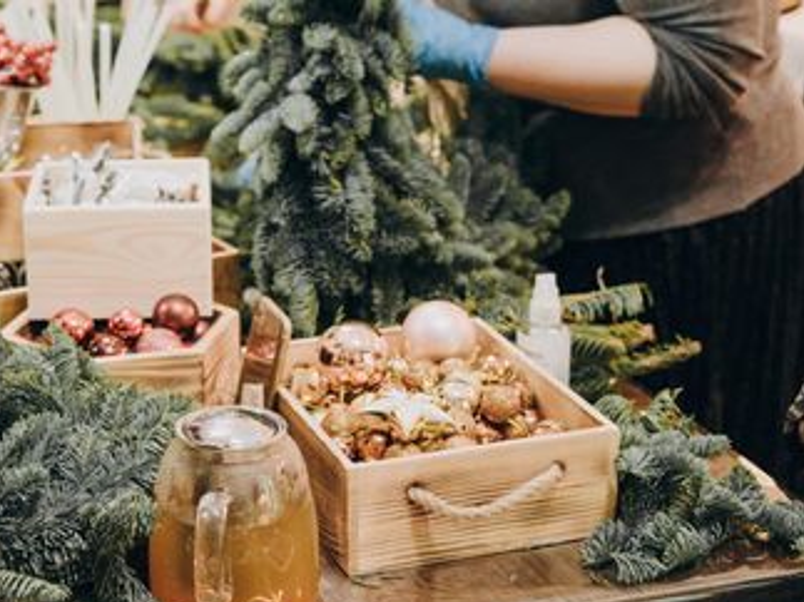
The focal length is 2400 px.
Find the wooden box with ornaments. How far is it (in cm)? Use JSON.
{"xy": [441, 444], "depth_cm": 222.8}
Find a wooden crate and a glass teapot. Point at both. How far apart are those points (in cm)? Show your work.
Wooden crate: at (461, 481), depth ≈ 221.2 cm
Glass teapot: at (232, 518), depth ≈ 205.6 cm
Gap in the image plane ≈ 21.6 cm
Depth gap = 221.2 − 205.6 = 15.6 cm
Straight-line distance = √(gap in the image plane² + depth gap²) = √(21.6² + 15.6²) = 26.6 cm
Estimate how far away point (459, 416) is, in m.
2.26
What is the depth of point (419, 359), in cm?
242.6
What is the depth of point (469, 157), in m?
2.87
